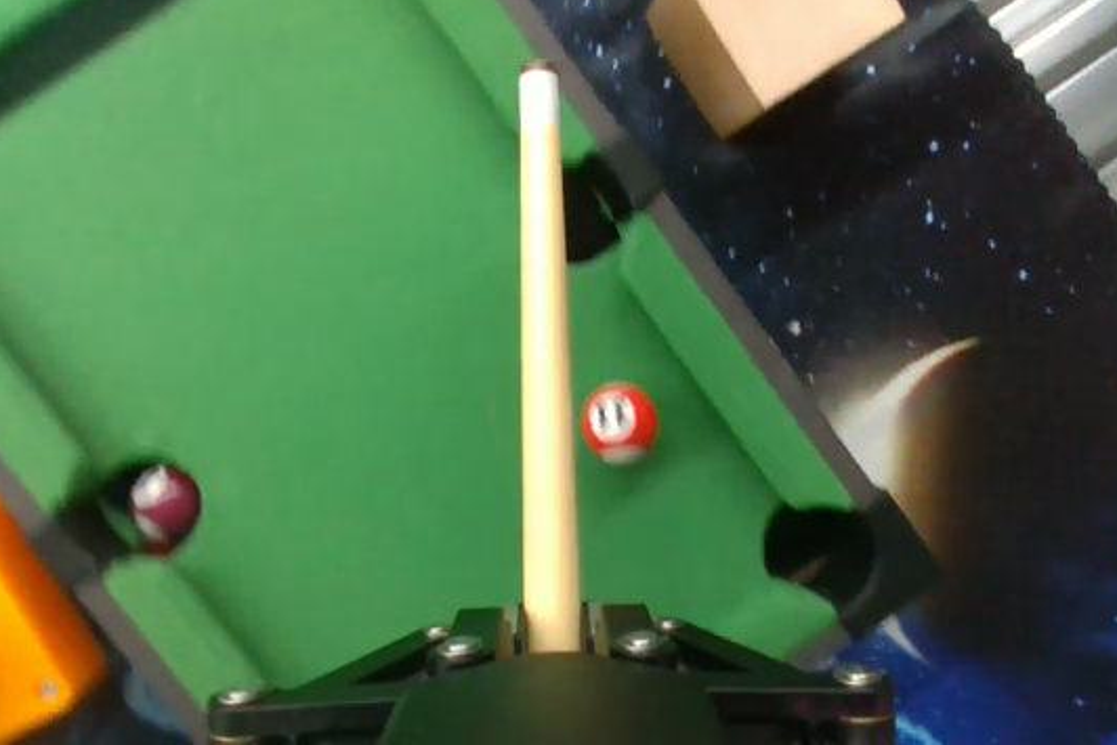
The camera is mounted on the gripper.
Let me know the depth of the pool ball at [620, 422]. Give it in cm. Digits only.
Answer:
31.9
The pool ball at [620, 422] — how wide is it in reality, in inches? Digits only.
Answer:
1.1
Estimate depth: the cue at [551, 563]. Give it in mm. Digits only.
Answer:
163
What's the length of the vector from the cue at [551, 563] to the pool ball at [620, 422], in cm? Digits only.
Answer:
15.8
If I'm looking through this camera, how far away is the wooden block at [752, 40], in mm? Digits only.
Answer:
317
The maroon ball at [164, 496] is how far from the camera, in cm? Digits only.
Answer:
30.9
